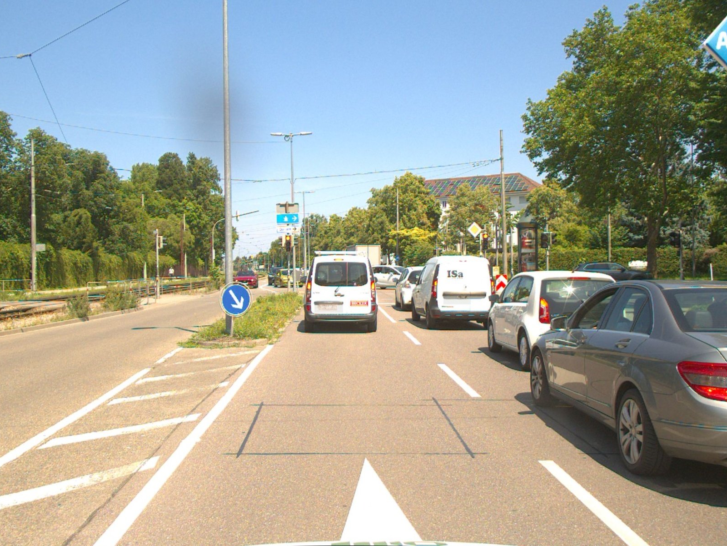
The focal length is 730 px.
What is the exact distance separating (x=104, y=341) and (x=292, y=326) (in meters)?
4.86

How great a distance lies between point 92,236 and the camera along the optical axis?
67208 mm

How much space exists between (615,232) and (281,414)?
6968 centimetres

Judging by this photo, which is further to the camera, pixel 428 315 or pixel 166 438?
pixel 428 315

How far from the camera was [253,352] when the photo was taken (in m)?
13.3

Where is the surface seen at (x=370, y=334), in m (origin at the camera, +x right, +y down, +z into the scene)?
(0.15, 1.32, 16.66)

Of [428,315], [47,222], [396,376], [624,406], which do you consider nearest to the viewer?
[624,406]

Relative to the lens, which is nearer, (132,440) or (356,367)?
(132,440)

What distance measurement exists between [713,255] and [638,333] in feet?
228

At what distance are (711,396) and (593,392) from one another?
204cm

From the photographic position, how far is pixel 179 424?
279 inches

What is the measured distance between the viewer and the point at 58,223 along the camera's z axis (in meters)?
64.6

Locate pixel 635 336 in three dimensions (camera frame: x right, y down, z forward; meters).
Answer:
(2.21, 0.49, 6.01)

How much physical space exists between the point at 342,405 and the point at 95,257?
6537 cm

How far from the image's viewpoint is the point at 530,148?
2103 inches

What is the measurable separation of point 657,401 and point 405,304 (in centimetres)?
2071

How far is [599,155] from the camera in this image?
57033 millimetres

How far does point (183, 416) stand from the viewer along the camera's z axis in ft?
25.2

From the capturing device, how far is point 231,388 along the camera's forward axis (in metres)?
9.39

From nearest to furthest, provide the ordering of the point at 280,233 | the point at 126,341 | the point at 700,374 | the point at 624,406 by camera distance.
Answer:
the point at 700,374 < the point at 624,406 < the point at 126,341 < the point at 280,233

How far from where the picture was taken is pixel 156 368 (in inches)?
452

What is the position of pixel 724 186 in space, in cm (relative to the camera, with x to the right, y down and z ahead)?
(1442, -328, 2952)

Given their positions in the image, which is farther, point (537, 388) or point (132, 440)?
point (537, 388)
